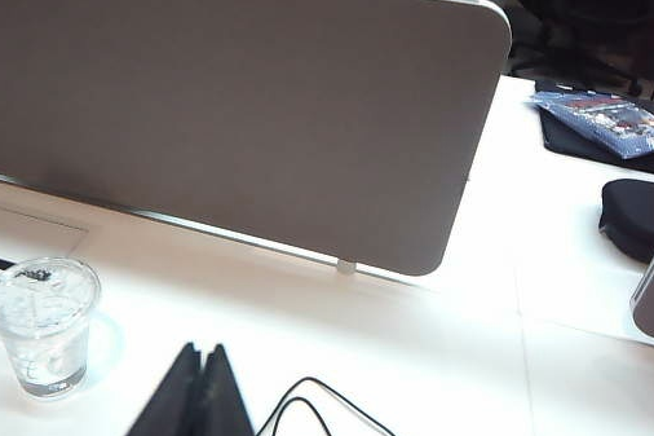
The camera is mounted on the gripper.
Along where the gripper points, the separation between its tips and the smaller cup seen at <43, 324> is 10.5 in.
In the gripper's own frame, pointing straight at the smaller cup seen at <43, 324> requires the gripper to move down.
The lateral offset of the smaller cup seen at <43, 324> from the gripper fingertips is 6.9 in to the left.
